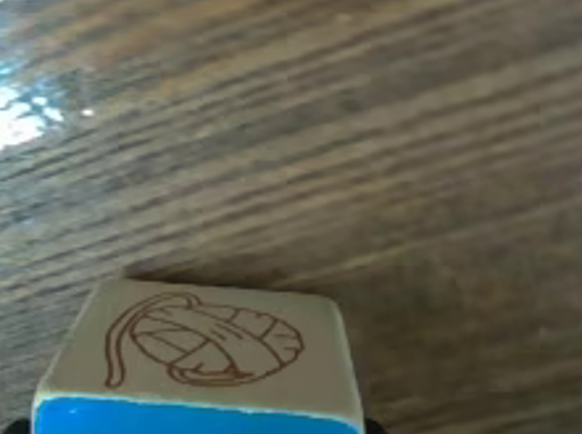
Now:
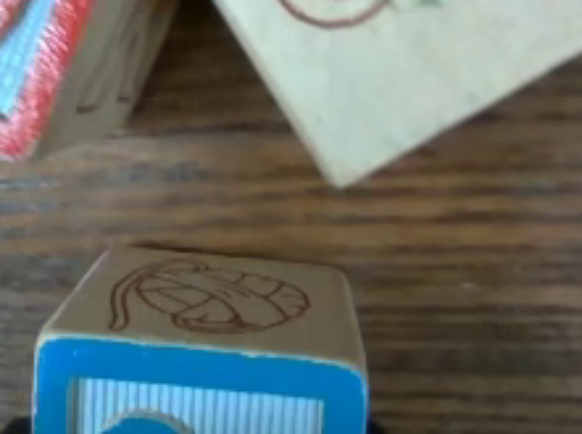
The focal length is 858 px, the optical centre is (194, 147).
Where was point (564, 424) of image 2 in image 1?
[483, 128]
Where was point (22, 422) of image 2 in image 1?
on the gripper
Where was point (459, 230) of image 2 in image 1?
out of view
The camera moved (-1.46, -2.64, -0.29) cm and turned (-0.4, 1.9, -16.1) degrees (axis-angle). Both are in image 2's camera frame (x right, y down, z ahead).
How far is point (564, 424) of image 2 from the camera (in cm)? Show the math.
Same point in image 1: (483, 128)
Lens distortion: small
Corrected for the turn = (483, 128) rotated by (0.4, -1.9, 16.1) degrees = (447, 198)
Disparity in y = 198 − 424 = -226 px
Pixels from centre = 198 − 147 = 51 px
Depth = (focal length × move down − pixels from centre × move ahead) / disparity = (858 × (-2.64) − 51 × (-0.29)) / (-226) = (-2265.12 − (-14.79)) / (-226) = -2250.33 / (-226) = 10.0 cm
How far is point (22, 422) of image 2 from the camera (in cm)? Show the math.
Same point in image 1: it moves with the camera, so can't triangulate
Estimated depth ≈ 8.9 cm
